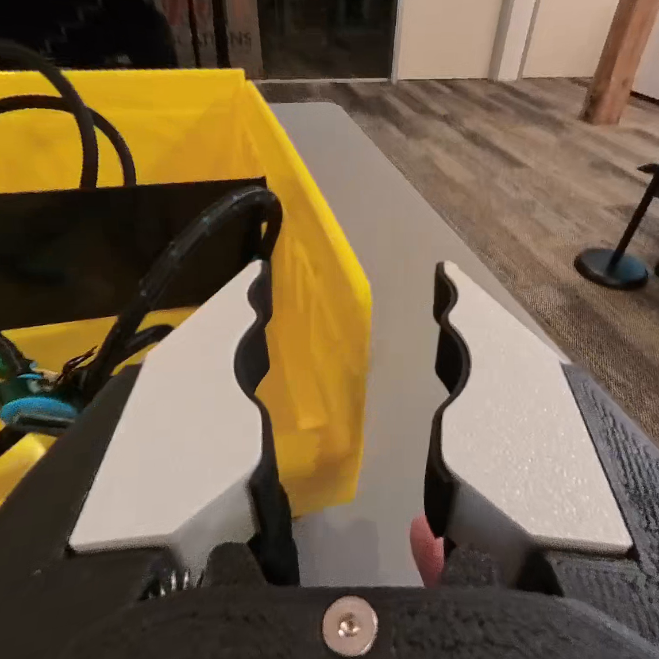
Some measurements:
1. Depth-wise, the surface at [302, 325] or the surface at [333, 134]: which comes first?
The surface at [302, 325]
2. In this picture, how far from the camera is the surface at [160, 60] in feet?
~6.3 feet
3. From the camera, how far is the surface at [182, 438] in feet?
~0.3 feet
4. What depth does the camera see the surface at [513, 101] at in feet?
~11.2 feet
5. Depth order question: does the surface at [264, 20] come after the surface at [74, 19] going away from the camera?
Yes
